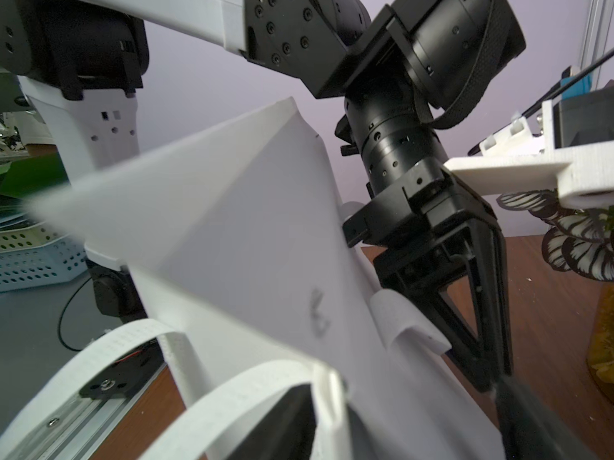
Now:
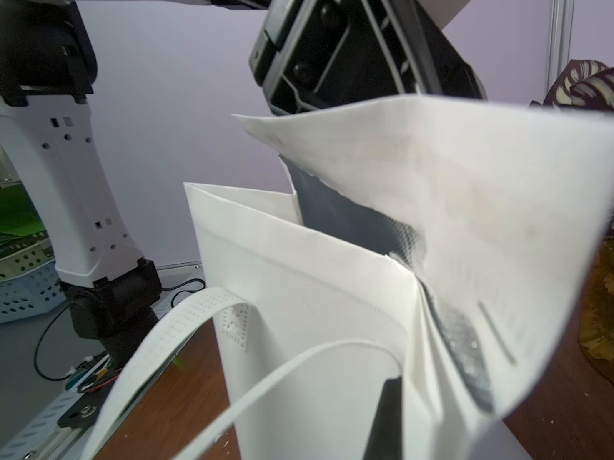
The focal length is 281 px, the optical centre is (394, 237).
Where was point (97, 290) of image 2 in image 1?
[122, 273]
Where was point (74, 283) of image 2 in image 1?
[101, 264]
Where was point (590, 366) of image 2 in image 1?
[597, 388]
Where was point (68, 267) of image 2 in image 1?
[97, 249]
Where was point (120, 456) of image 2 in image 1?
[136, 432]
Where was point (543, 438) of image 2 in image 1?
hidden
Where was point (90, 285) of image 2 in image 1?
[117, 268]
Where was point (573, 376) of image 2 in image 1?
[579, 397]
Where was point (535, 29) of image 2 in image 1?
[569, 29]
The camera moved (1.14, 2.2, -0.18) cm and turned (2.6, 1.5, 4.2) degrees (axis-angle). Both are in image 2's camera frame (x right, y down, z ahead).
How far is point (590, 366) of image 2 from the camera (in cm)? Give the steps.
In image 1: (597, 388)
Lens distortion: small, but non-square pixels can throw off triangulation
Depth by eye ≈ 32.6 cm
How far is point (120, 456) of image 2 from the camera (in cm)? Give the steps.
In image 1: (136, 432)
Lens distortion: small, but non-square pixels can throw off triangulation
Depth by eye ≈ 30.8 cm
